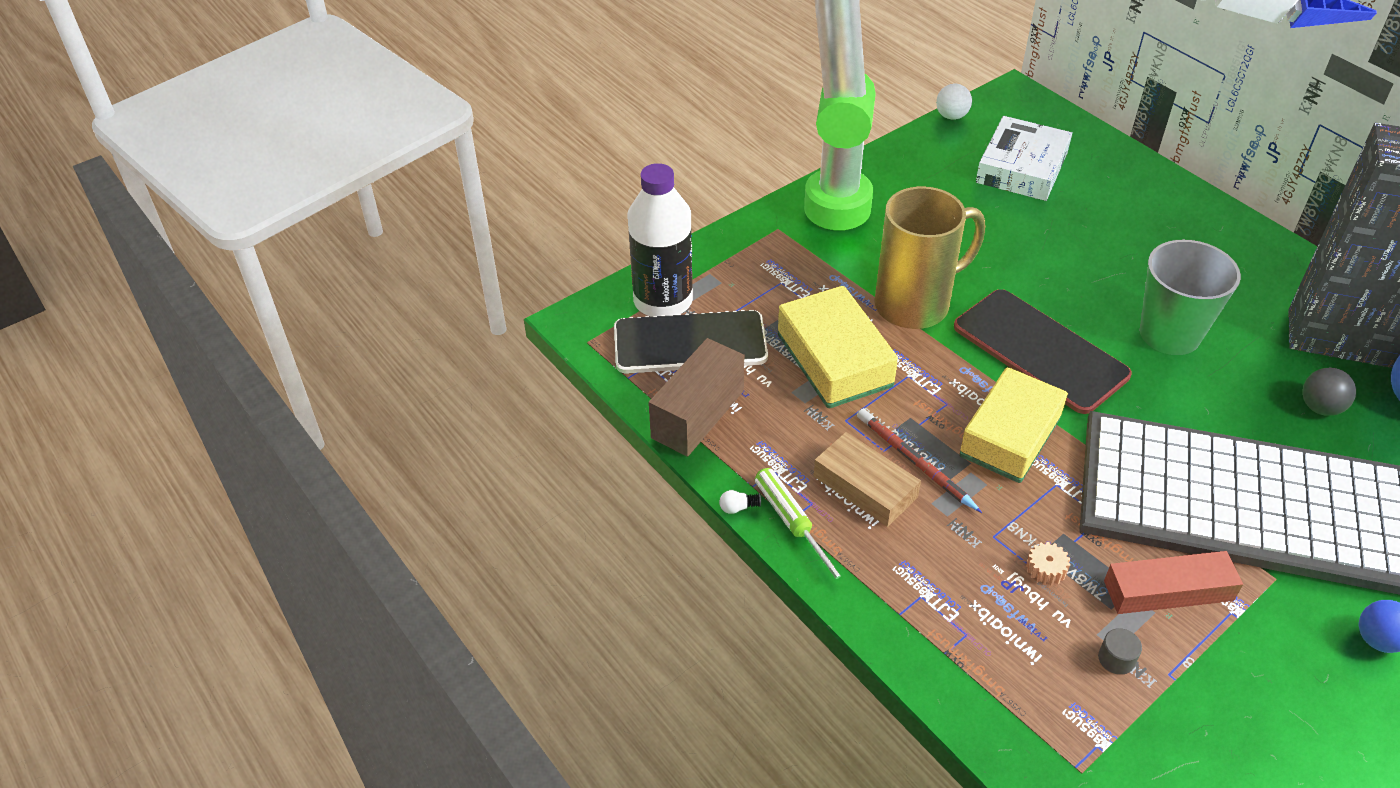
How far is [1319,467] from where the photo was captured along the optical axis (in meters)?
1.065

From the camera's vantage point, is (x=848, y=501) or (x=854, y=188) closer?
(x=848, y=501)

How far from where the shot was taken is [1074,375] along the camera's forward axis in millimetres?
1155

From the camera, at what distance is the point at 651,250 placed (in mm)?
1160

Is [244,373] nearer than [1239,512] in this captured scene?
Yes

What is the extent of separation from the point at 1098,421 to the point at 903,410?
0.170 meters

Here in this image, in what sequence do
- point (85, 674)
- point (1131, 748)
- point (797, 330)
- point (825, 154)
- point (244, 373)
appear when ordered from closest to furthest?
point (244, 373)
point (1131, 748)
point (797, 330)
point (825, 154)
point (85, 674)

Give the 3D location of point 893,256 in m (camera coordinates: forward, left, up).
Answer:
(1.158, -0.179, 0.127)

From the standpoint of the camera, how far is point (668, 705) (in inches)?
68.04

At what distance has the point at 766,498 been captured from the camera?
107.1cm

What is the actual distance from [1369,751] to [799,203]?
73.7cm

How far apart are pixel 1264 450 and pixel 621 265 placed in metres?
1.443

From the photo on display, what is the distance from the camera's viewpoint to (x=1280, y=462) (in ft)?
3.520

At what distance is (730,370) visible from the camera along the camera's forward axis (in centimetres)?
110.7

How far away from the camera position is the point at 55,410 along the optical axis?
2114mm

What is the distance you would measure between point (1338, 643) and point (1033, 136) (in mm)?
633

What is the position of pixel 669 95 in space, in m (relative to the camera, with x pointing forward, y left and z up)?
(2.714, 0.066, 0.646)

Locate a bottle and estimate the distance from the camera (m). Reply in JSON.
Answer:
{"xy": [660, 245], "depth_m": 1.154}

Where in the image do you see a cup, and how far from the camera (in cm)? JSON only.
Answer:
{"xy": [1179, 312], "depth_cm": 113.4}
